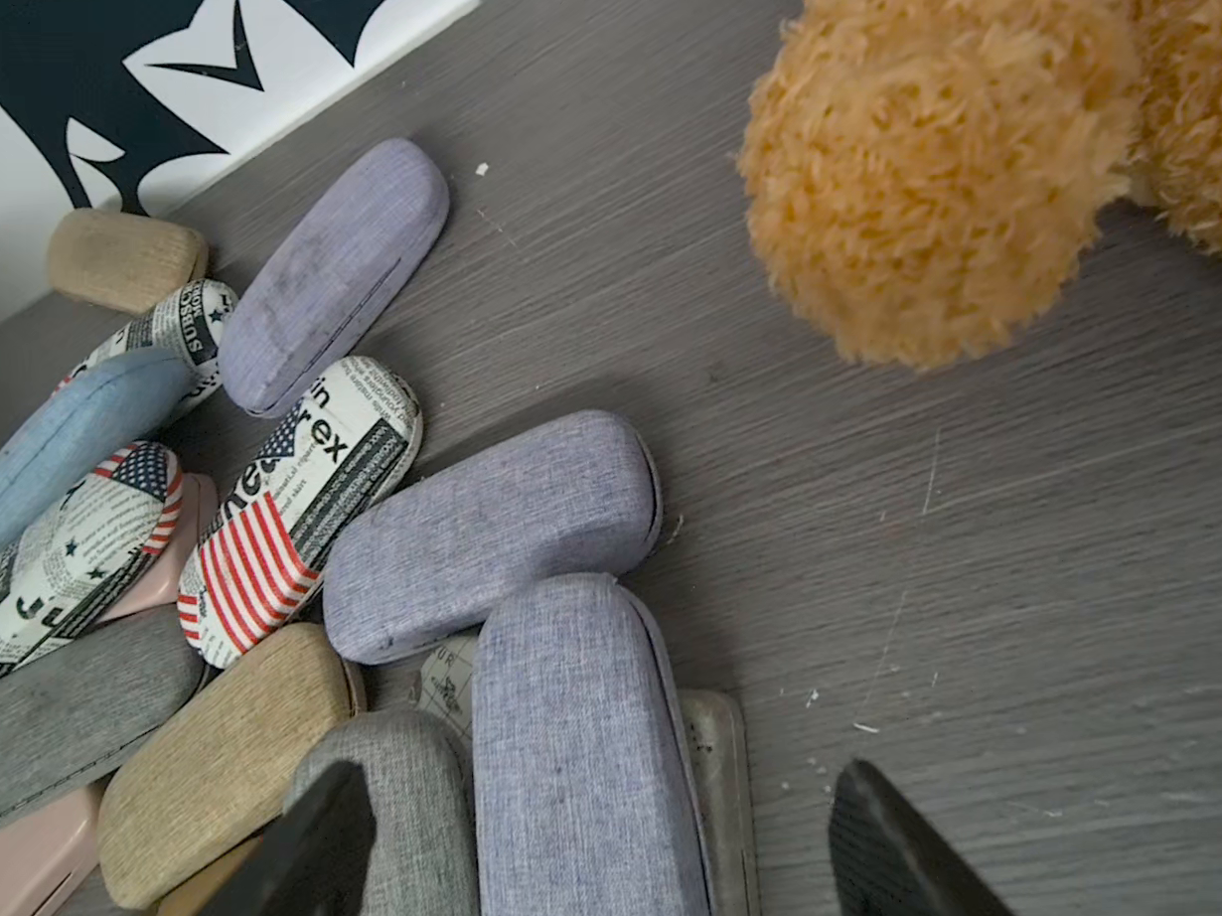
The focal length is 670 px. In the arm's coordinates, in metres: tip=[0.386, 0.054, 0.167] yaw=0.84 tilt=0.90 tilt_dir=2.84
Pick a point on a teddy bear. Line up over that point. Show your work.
Teddy bear: at (1085, 26)
Spot straight below the gripper: (825, 715)
Offset right in the image ≈ 0.078 m
Offset up in the image ≈ 0.105 m
Image right, in the arm's axes = (cos(yaw), sin(yaw)) = (cos(0.84), sin(0.84)) = (0.667, 0.745)
Image up, in the arm's axes = (-sin(yaw), cos(yaw)) = (-0.745, 0.667)
Move = offset right * image right + offset up * image up = 0.078 * (0.667, 0.745) + 0.105 * (-0.745, 0.667) = (-0.026, 0.128) m
New position = tip + move = (0.386, 0.054) + (-0.026, 0.128) = (0.360, 0.182) m
Distance to move = sqrt((-0.026)^2 + 0.128^2) = 0.131 m
Already lined up (within 0.02 m)? 0.131 >= 0.02, so no
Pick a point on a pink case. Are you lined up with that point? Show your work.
Pink case: at (158, 585)
Spot straight below the gripper: (825, 715)
Offset right in the image ≈ -0.300 m
Offset up in the image ≈ 0.048 m
Image right, in the arm's axes = (cos(yaw), sin(yaw)) = (cos(0.84), sin(0.84)) = (0.667, 0.745)
Image up, in the arm's axes = (-sin(yaw), cos(yaw)) = (-0.745, 0.667)
Move = offset right * image right + offset up * image up = -0.300 * (0.667, 0.745) + 0.048 * (-0.745, 0.667) = (-0.236, -0.191) m
New position = tip + move = (0.386, 0.054) + (-0.236, -0.191) = (0.150, -0.137) m
Distance to move = sqrt((-0.236)^2 + (-0.191)^2) = 0.304 m
Lined up (within 0.02 m)? 0.304 >= 0.02, so no
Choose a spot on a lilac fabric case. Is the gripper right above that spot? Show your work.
Lilac fabric case: at (350, 253)
Spot straight below the gripper: (825, 715)
Offset right in the image ≈ -0.201 m
Offset up in the image ≈ 0.194 m
Image right, in the arm's axes = (cos(yaw), sin(yaw)) = (cos(0.84), sin(0.84)) = (0.667, 0.745)
Image up, in the arm's axes = (-sin(yaw), cos(yaw)) = (-0.745, 0.667)
Move = offset right * image right + offset up * image up = -0.201 * (0.667, 0.745) + 0.194 * (-0.745, 0.667) = (-0.279, -0.020) m
New position = tip + move = (0.386, 0.054) + (-0.279, -0.020) = (0.107, 0.034) m
Distance to move = sqrt((-0.279)^2 + (-0.020)^2) = 0.280 m
Lined up (within 0.02 m)? 0.280 >= 0.02, so no
